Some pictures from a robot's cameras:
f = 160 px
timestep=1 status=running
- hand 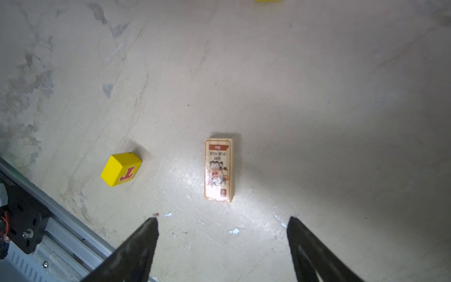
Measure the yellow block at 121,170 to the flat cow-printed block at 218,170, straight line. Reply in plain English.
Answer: The 3D distance between the yellow block at 121,170 and the flat cow-printed block at 218,170 comes to 105 mm.
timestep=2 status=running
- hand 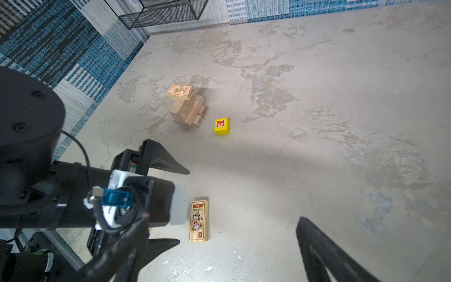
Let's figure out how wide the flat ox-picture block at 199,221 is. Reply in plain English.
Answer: The flat ox-picture block at 199,221 has a width of 32 mm.
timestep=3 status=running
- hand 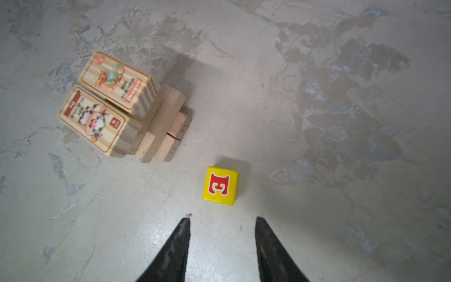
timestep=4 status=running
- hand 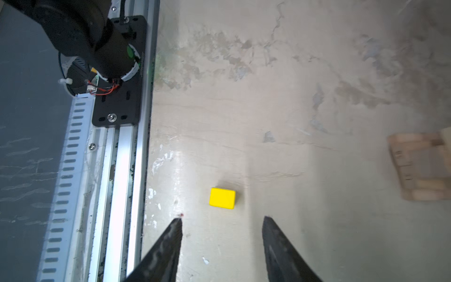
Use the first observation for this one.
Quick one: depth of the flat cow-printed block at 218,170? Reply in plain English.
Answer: Relative to the camera, the flat cow-printed block at 218,170 sits at a depth of 161 mm.
